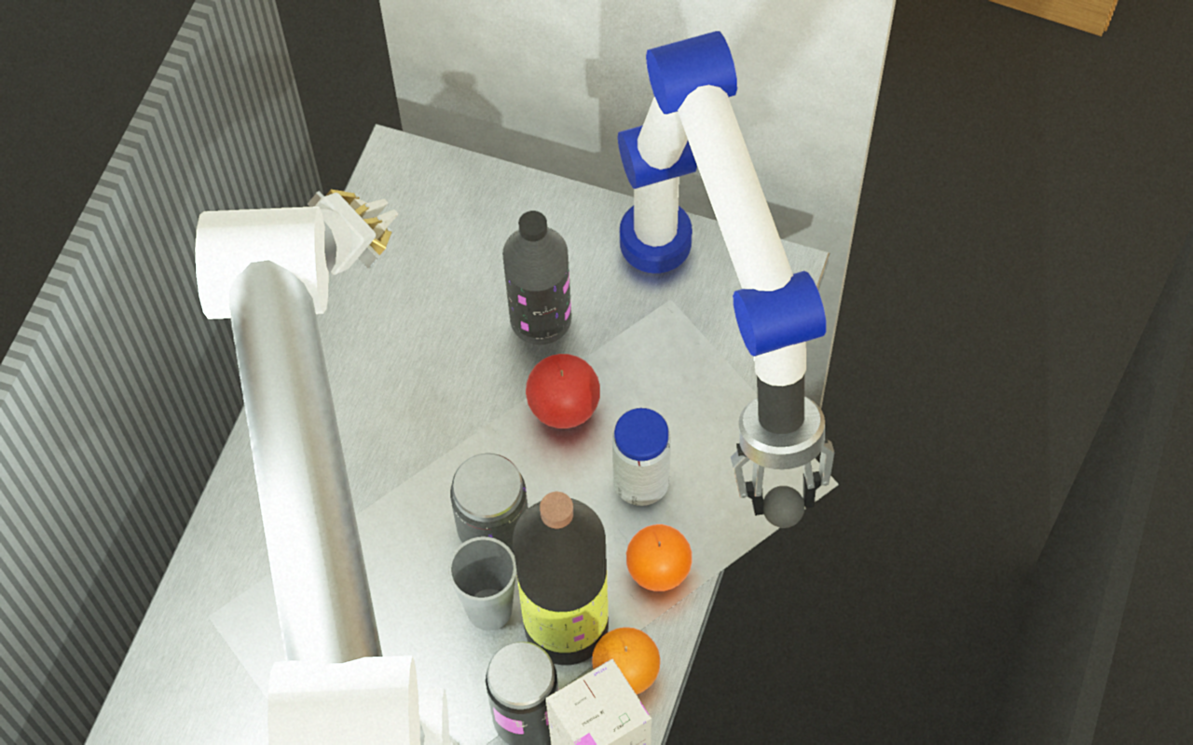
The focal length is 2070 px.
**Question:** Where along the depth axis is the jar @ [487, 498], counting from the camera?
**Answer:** around 210 cm

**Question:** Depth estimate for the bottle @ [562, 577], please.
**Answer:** around 192 cm

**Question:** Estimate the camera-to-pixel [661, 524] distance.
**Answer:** around 215 cm

